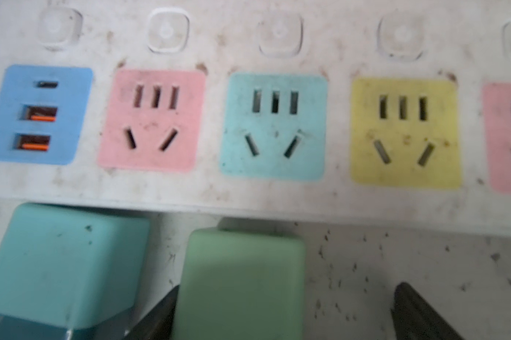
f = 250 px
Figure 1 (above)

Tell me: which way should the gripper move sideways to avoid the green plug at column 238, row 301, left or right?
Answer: right
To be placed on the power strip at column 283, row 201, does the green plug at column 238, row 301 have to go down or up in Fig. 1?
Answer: up
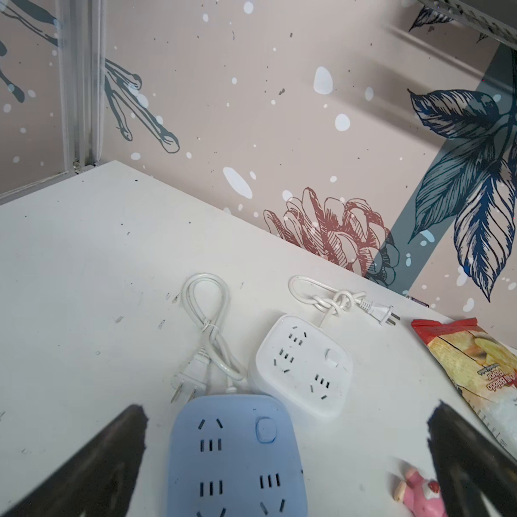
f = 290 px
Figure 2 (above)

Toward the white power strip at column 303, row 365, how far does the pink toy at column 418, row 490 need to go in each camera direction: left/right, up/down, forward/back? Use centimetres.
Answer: left: 9.8 centimetres, then up: 8.8 centimetres, then forward: 4.2 centimetres
